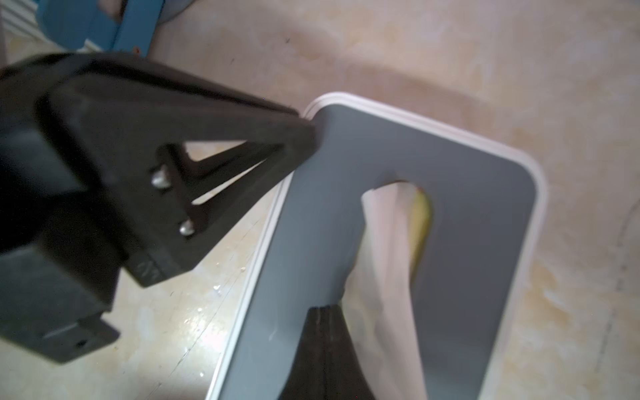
* **point x=516, y=237 z distance from camera (cm):** 10.5
* **point x=270, y=331 z distance from camera (cm):** 11.0
* **point x=134, y=245 z distance from camera (cm):** 7.8
* **point x=372, y=83 z distance from camera (cm):** 17.6
* **point x=294, y=321 z distance from camera (cm):** 10.9
